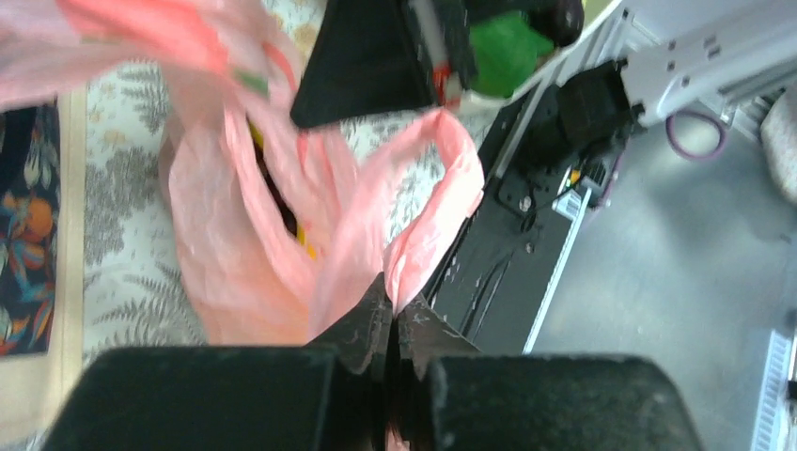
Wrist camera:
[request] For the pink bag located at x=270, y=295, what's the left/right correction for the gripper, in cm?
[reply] 7.3 centimeters left
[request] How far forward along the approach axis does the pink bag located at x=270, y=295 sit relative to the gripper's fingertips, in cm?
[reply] 3.9 centimeters
